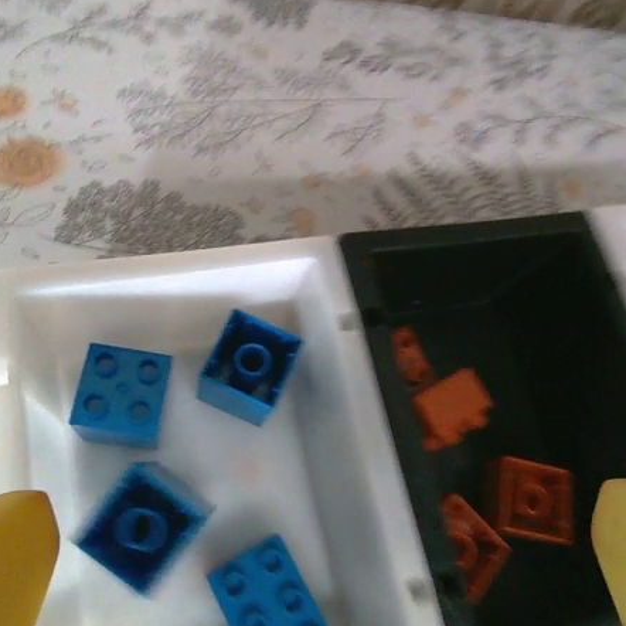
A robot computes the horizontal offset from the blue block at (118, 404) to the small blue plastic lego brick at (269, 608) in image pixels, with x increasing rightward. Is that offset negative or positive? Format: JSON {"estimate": "positive"}
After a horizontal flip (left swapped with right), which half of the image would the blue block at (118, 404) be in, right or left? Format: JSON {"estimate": "right"}
